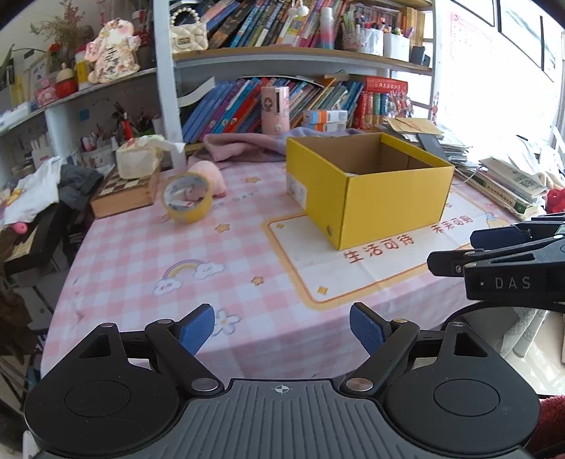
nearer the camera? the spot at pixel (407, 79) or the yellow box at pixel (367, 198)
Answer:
the yellow box at pixel (367, 198)
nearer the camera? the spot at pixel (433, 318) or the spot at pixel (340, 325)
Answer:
the spot at pixel (340, 325)
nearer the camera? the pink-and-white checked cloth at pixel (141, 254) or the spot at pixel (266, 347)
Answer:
the spot at pixel (266, 347)
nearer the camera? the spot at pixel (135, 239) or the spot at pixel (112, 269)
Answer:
the spot at pixel (112, 269)
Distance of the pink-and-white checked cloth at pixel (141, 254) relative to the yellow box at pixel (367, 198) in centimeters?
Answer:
approx. 35.1 cm
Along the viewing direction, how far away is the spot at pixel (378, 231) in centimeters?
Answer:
approx. 38.7 cm
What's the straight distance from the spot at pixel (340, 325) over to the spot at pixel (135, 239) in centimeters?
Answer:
approx. 36.2 cm
